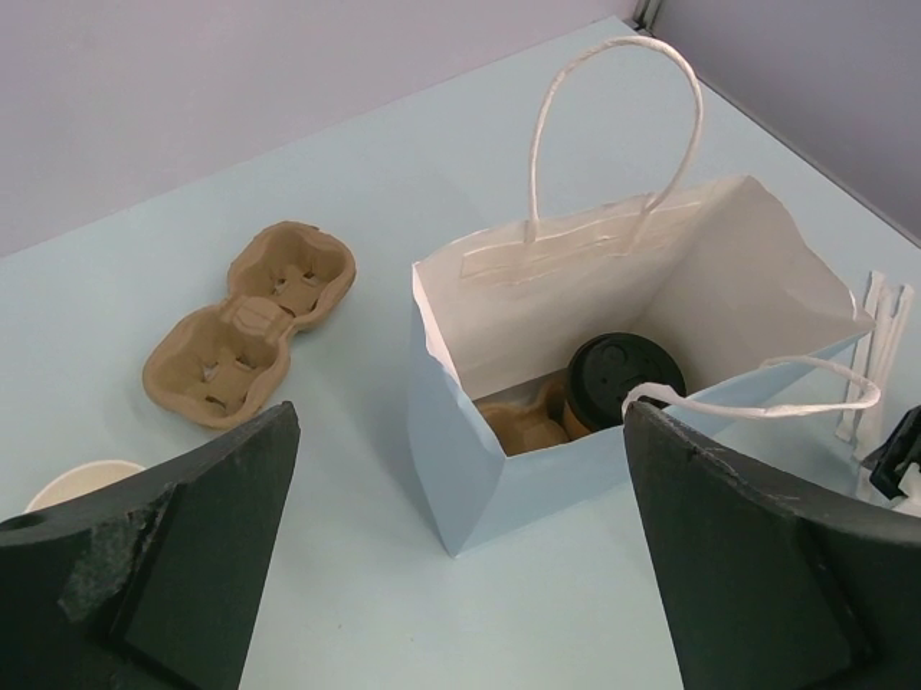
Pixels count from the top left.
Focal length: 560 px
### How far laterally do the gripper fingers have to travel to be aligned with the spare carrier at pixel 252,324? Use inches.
left by 7.2 in

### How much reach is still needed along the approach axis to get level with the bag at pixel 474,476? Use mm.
approximately 50 mm

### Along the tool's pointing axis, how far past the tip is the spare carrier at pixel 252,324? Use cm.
approximately 24.9 cm

